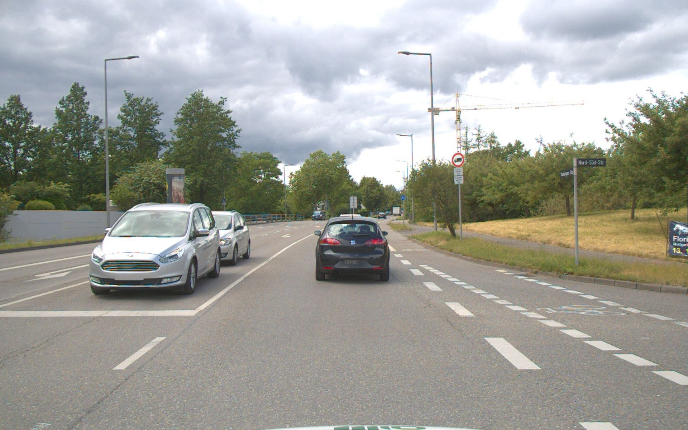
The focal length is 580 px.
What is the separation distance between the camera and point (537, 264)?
618 inches

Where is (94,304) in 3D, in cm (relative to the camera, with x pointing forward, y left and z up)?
(975, 429, -149)

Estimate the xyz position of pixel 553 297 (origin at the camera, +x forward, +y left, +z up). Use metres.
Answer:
(10.94, -3.85, -1.54)

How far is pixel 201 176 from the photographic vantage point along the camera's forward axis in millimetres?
65391

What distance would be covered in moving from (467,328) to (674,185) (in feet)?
57.4

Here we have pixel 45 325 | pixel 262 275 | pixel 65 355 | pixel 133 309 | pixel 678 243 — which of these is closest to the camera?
pixel 65 355

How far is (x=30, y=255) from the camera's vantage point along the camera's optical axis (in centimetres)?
2078

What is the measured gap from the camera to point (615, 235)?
80.5 ft

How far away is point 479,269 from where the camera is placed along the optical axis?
16.1m

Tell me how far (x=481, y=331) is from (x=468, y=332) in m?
0.25

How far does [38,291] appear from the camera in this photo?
11.3 meters

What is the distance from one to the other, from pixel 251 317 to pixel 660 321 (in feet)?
19.7

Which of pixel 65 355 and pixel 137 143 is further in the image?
pixel 137 143

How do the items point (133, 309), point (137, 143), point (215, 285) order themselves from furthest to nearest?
point (137, 143) > point (215, 285) > point (133, 309)

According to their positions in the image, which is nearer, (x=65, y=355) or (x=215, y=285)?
(x=65, y=355)

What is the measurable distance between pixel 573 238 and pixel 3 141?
73923 millimetres

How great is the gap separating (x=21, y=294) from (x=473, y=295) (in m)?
8.62

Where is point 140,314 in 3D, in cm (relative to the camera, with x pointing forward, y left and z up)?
(878, 317, -149)

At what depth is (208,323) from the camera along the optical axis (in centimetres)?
815

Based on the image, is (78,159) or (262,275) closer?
(262,275)

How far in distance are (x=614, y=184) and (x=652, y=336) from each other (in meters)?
19.8

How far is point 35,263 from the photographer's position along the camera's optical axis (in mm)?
17447

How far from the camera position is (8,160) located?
72314 mm
